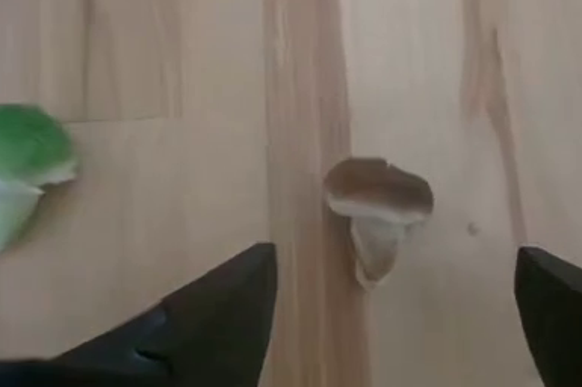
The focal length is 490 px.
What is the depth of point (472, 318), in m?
0.135
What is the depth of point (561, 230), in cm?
14.1
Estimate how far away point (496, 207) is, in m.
0.141
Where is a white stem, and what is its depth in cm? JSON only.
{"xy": [377, 235], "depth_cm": 11.8}
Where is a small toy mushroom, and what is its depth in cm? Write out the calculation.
Pixel: (377, 195)
Opposite edges: (351, 227), (431, 195)
Apparent size = √((431 − 351)² + (227 − 195)²) = 86 px
Actual size ≈ 2.1 cm
Distance = focal length × actual size ÷ apparent size = 490 × 2.1 ÷ 86 = 12.0 cm
